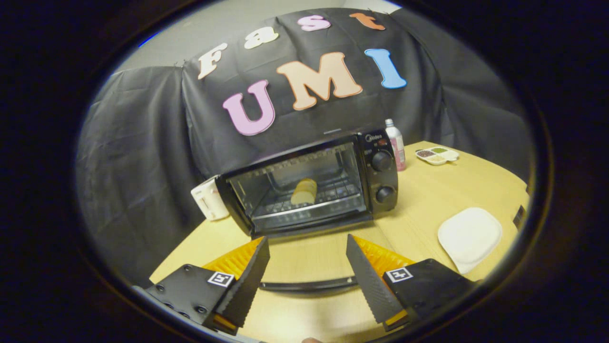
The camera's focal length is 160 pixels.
- How far away does point (223,264) sit from the point where this was shot? Measure in mm.
- ~82 millimeters
- What's the depth to point (313,271)? Measure in mm.
- ~227 millimeters
- How far off is point (264,194) from whoever took this picture? Measure in mm.
- ~411 millimeters
- Compute the depth of point (407,151) in camera coordinates. Measure in mm.
- ~621 millimeters
